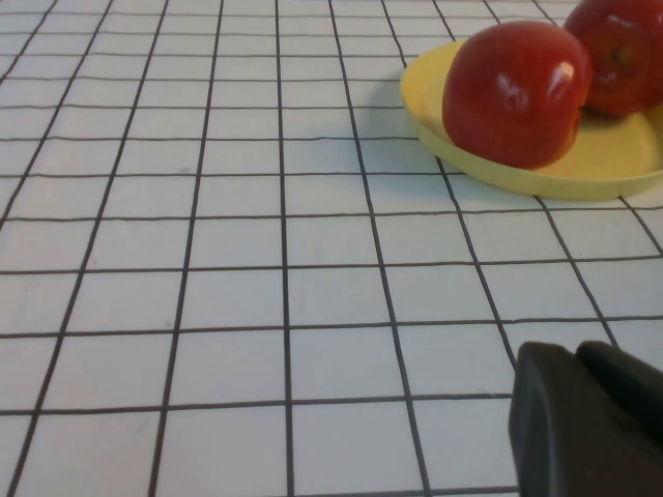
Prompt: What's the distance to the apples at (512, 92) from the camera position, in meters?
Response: 0.322 m

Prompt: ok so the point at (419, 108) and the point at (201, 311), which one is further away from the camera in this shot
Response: the point at (419, 108)

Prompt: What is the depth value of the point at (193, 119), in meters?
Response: 0.407 m

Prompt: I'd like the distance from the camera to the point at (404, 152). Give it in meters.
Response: 0.382 m

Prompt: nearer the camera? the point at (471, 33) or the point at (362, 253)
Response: the point at (362, 253)

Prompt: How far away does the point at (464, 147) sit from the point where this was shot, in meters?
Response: 0.353 m

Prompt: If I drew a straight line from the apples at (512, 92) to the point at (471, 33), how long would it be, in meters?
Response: 0.221 m

